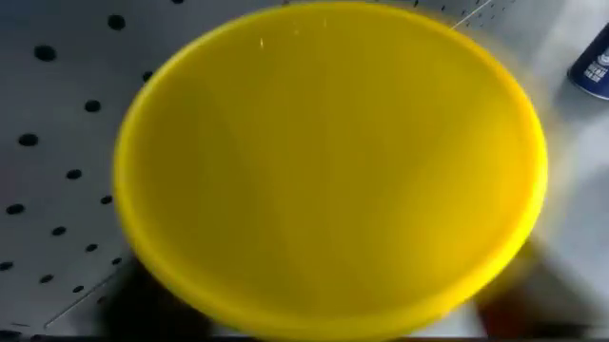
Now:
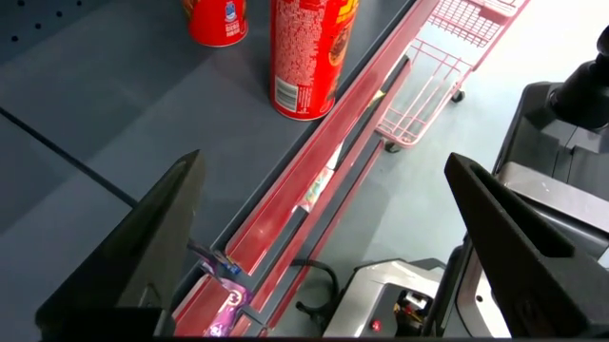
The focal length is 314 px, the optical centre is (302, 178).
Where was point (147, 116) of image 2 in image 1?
out of view
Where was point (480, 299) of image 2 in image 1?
out of view
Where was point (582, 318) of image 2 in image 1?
on the gripper
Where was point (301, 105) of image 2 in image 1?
out of view
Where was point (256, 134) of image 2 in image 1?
out of view
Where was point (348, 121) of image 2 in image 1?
out of view
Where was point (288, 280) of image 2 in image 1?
out of view
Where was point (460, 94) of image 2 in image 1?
out of view
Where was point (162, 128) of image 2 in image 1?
out of view
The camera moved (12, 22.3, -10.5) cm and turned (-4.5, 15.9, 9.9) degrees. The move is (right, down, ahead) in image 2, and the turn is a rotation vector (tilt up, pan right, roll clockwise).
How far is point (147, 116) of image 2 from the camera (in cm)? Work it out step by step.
In image 1: out of view, so can't triangulate
Depth ≈ 29.5 cm
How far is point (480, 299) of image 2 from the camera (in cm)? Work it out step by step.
In image 1: out of view, so can't triangulate
Depth ≈ 36.7 cm
